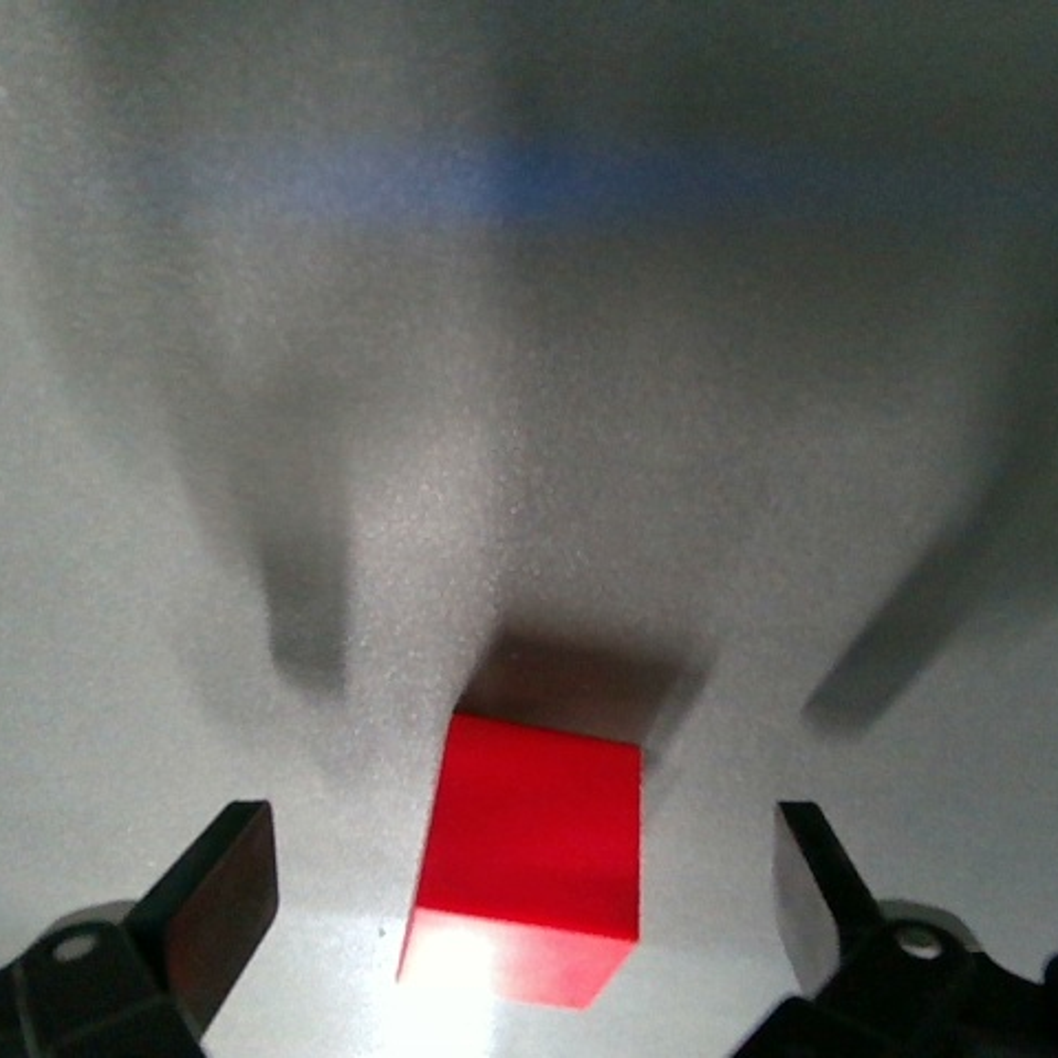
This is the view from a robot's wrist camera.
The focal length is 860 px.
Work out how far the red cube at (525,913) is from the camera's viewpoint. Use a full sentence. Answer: The depth of the red cube at (525,913) is 12.8 centimeters.
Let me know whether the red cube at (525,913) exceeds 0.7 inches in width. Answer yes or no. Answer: Yes.
